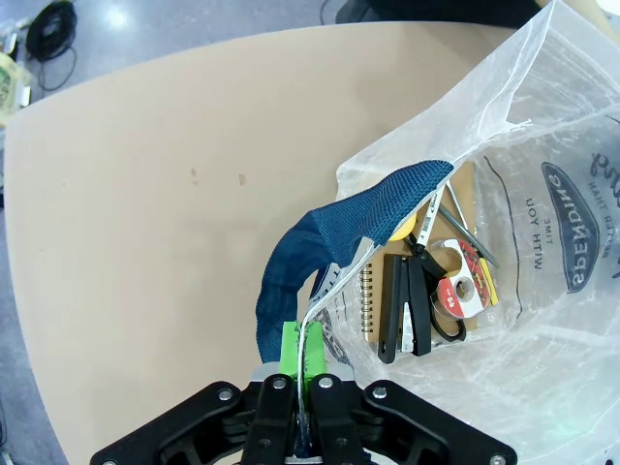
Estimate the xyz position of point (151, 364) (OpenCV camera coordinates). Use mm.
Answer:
(-195, 157, 384)

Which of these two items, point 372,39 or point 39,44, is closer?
point 372,39

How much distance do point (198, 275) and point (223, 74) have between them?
249 millimetres

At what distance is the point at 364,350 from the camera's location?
0.374m

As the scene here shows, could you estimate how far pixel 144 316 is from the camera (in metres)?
0.386

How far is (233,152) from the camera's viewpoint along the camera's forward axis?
15.61 inches

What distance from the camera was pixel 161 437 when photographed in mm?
79

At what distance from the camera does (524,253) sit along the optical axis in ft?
1.116

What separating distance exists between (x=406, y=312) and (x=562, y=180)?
211mm

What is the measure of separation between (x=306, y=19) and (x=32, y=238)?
1.380 meters

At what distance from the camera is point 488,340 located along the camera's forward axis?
1.165 feet

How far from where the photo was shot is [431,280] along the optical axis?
35.8 cm

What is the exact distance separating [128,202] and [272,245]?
0.614 ft

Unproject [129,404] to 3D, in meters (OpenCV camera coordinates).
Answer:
(-0.236, 0.218, 0.381)

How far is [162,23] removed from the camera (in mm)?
1301

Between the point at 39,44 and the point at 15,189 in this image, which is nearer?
the point at 15,189

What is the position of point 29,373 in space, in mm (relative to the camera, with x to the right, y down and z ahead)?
(-1396, 679, 1251)

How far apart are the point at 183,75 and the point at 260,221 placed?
21.7 cm

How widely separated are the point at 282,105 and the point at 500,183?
0.274 m

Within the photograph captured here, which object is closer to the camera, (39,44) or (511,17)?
(511,17)

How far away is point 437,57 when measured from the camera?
16.19 inches
